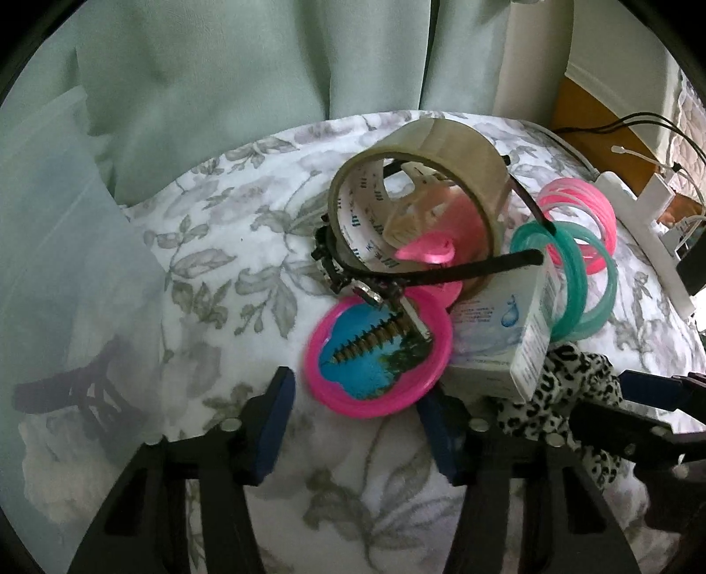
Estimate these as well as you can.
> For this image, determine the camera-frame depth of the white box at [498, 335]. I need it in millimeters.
97 mm.
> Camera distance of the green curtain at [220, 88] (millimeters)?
181 mm.
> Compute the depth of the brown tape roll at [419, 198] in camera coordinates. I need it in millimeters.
136 mm.
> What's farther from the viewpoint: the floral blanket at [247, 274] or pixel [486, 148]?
The floral blanket at [247, 274].
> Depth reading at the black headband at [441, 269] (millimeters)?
112 mm.
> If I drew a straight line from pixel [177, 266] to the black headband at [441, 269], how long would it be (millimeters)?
192 mm.
